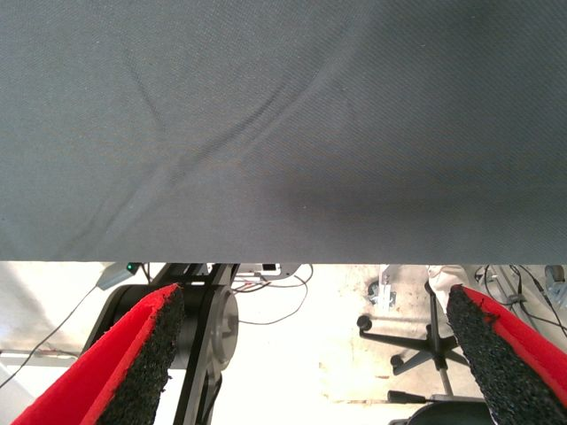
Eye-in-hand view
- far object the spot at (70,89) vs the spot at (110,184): spot at (110,184)
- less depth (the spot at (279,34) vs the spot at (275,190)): spot at (279,34)
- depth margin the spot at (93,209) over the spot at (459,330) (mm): 74
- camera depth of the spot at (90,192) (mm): 160
